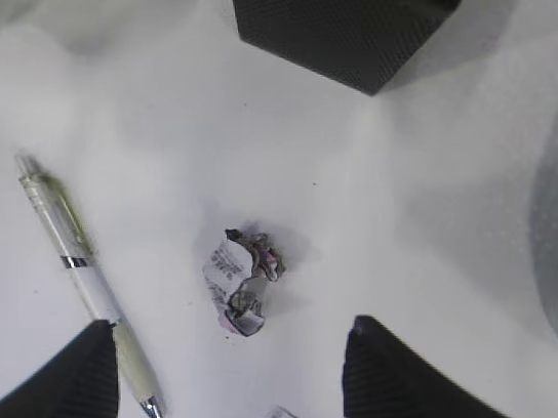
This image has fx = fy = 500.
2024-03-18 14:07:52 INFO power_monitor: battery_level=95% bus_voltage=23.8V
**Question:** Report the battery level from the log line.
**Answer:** 95%

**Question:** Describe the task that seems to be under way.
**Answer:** The gripper seems to be moving in to pick up a crumpled piece of paper from a white surface.

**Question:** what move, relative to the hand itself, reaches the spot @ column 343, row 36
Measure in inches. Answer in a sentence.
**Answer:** The gripper-frame move from the fingertips to the spot @ column 343, row 36 is 1.7 inches right, 2.4 inches up and 3.7 inches forward.

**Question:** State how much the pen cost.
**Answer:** Can't tell from the photo.

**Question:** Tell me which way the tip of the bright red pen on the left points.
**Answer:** The pen on the left is white and silver rather than bright red, and its tip points toward the bottom of the photo.

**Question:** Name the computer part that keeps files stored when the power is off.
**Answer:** The storage drive, such as an SSD or hard disk.

